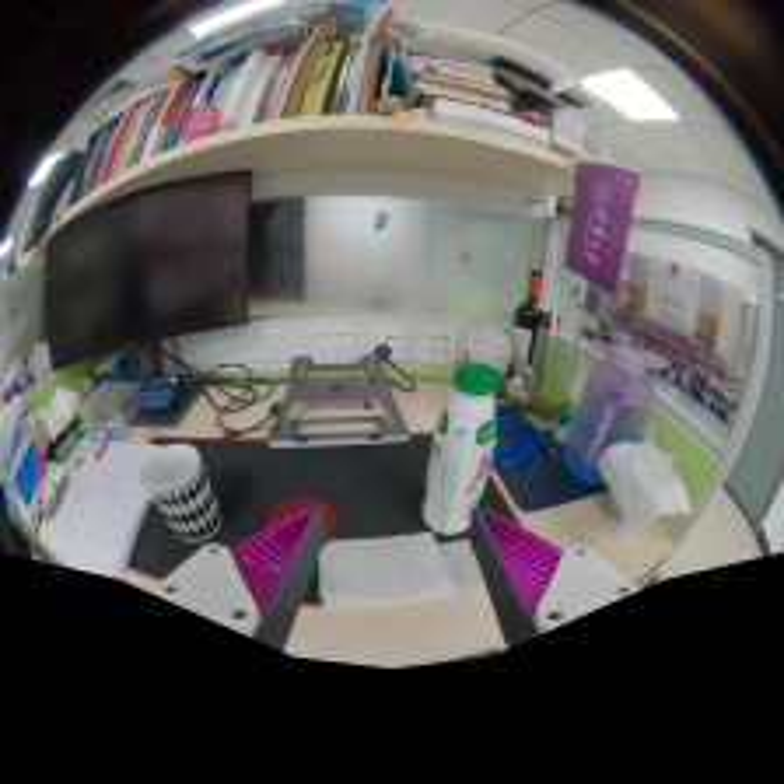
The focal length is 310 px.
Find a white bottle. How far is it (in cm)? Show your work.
Position in the image: (460, 456)
Endpoints: (431, 441), (492, 457)
Size in the image = sqrt((492 - 431)^2 + (457 - 441)^2) = 63 px
Actual size ≈ 6.0 cm
Depth = focal length * actual size / size in the image = 310 * 6.0 / 63 = 29.5 cm
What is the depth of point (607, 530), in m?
0.29
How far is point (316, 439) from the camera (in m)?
0.47
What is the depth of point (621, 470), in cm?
27.2
